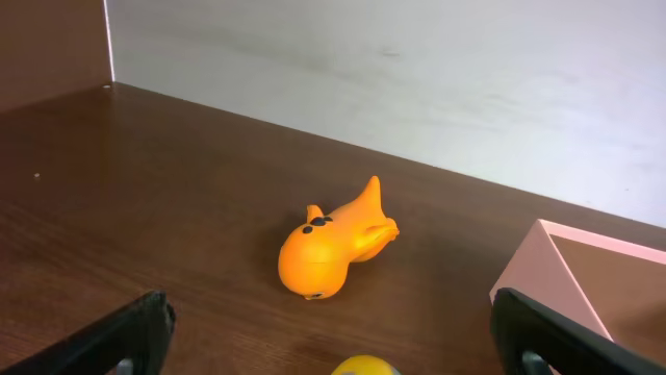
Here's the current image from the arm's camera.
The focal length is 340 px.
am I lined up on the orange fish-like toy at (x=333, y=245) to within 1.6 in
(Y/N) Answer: N
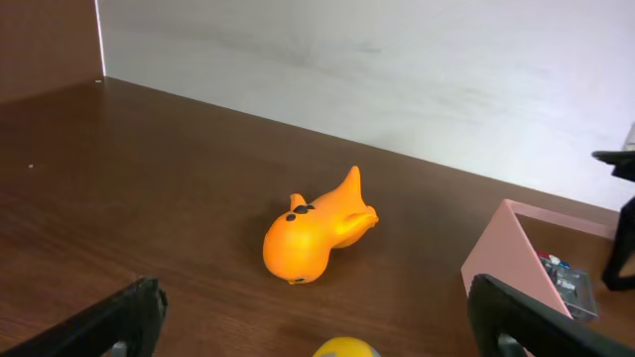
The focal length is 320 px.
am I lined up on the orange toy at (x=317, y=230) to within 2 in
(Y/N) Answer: N
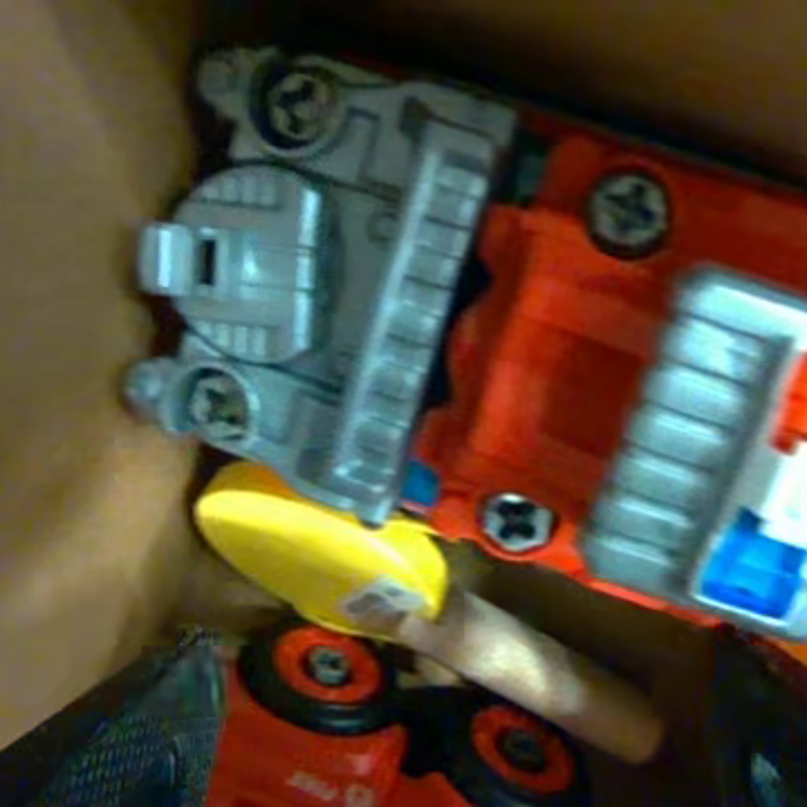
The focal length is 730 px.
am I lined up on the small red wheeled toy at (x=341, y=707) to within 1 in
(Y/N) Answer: N
